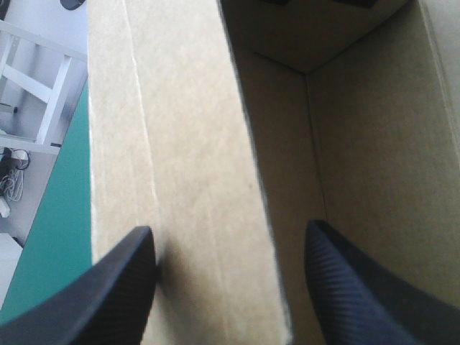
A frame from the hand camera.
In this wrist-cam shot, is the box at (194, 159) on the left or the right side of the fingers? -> left
